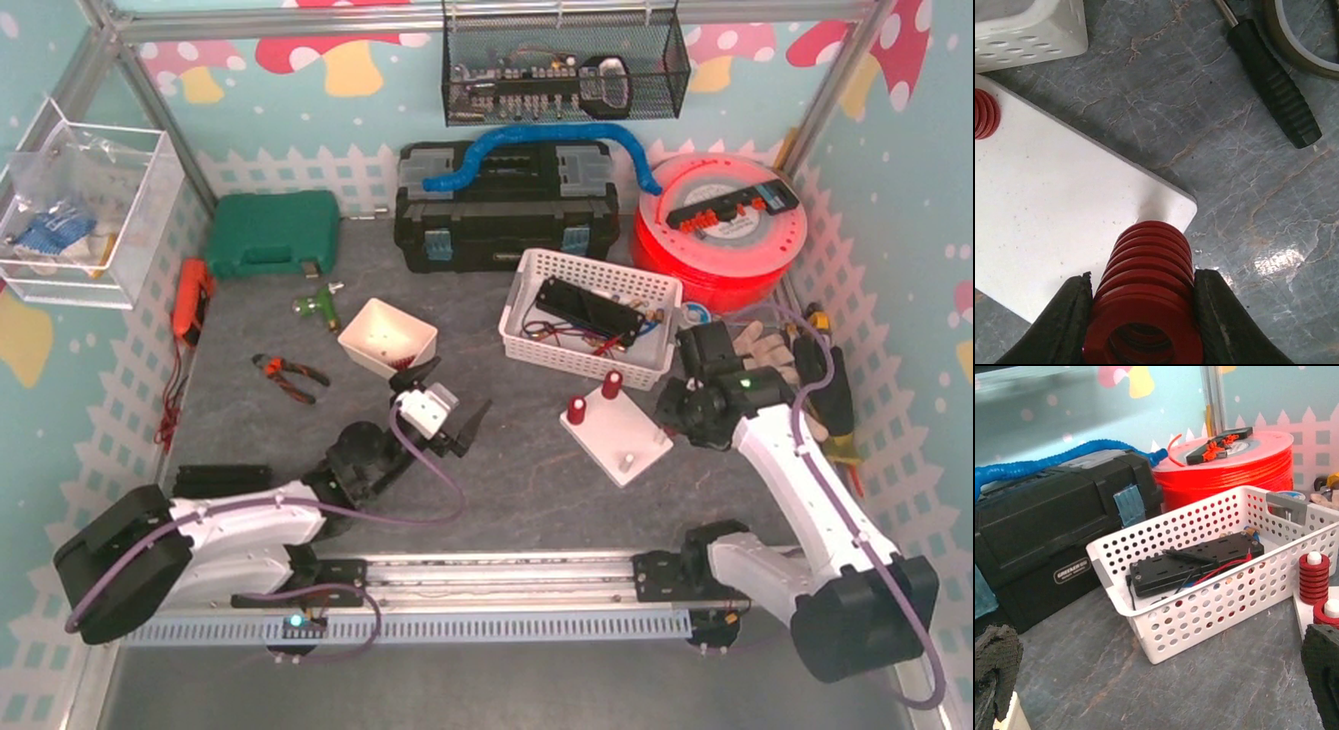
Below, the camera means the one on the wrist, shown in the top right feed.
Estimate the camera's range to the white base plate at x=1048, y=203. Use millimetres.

The white base plate at x=1048, y=203 sits about 195 millimetres away.

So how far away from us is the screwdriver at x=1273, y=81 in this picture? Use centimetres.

It's about 17.5 centimetres away.

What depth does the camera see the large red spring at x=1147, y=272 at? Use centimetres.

9.0 centimetres, roughly.

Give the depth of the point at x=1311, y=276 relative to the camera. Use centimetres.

Around 20.5 centimetres.

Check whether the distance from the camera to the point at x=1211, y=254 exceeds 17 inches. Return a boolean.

False

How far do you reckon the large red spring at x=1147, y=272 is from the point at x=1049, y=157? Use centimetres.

Close to 12.4 centimetres.

